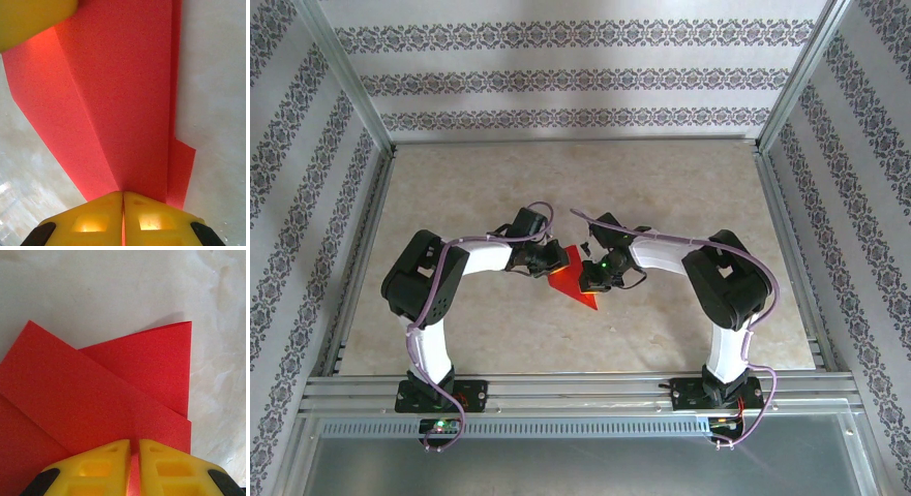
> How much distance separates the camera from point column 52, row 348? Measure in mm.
60
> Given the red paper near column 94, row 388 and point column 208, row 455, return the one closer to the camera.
red paper near column 94, row 388
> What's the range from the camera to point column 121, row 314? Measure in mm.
73
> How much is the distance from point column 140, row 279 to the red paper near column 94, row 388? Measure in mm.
43
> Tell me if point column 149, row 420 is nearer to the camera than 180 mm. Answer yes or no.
yes
